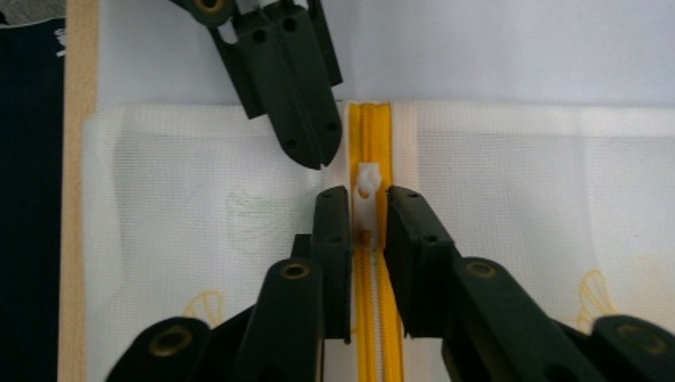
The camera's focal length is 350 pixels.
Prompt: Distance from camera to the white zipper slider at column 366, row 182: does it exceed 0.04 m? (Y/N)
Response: Y

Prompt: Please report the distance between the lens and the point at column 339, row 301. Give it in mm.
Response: About 67 mm

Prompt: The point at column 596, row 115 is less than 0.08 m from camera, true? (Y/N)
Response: N

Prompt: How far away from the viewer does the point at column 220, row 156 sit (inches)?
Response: About 4.4 in

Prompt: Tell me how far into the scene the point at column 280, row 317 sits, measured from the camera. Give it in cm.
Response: About 5.2 cm

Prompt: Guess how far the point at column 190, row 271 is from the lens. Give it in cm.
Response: About 10.8 cm

